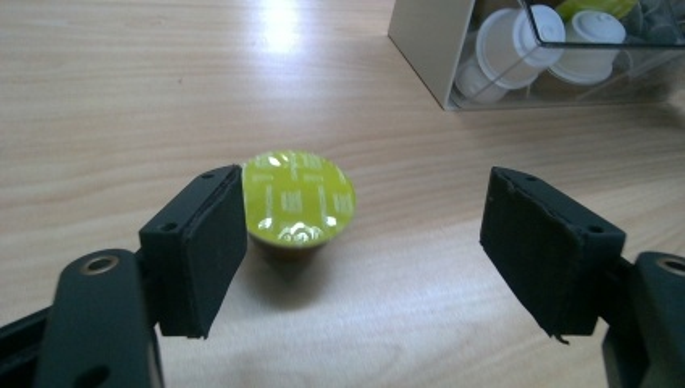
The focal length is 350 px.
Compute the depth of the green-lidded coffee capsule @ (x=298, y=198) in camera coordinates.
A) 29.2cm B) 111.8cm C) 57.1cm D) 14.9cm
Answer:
D) 14.9cm
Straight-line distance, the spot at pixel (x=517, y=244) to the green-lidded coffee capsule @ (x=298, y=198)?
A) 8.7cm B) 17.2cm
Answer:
A) 8.7cm
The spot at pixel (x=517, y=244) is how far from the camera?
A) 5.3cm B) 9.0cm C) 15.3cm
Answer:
B) 9.0cm
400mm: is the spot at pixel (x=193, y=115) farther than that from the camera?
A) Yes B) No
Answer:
B) No
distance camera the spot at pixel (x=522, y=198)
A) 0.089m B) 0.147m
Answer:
A) 0.089m
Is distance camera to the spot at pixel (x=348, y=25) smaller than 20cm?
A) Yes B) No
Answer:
B) No
